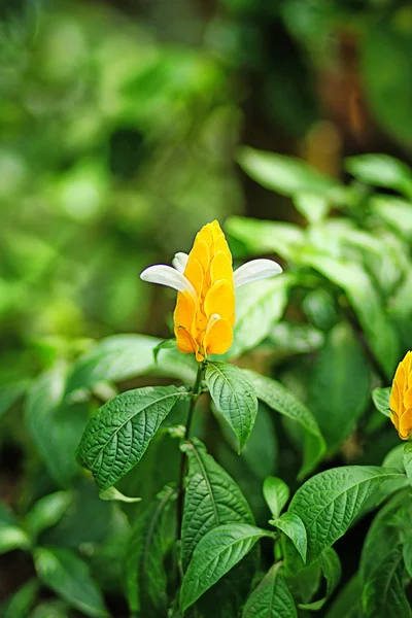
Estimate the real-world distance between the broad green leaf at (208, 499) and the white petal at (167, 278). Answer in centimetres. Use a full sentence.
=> The broad green leaf at (208, 499) and the white petal at (167, 278) sit about 14.4 centimetres from each other.
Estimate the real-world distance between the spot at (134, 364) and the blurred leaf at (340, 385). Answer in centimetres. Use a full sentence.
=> The spot at (134, 364) and the blurred leaf at (340, 385) sit about 16.9 centimetres from each other.
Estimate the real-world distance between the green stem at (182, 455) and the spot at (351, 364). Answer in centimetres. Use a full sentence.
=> The green stem at (182, 455) and the spot at (351, 364) sit about 19.9 centimetres from each other.
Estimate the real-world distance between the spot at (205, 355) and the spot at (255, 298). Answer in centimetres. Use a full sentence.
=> The spot at (205, 355) and the spot at (255, 298) sit about 16.0 centimetres from each other.
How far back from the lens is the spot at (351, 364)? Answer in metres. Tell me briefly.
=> The spot at (351, 364) is at a depth of 0.883 metres.
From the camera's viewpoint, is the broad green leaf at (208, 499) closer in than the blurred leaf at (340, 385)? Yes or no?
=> yes
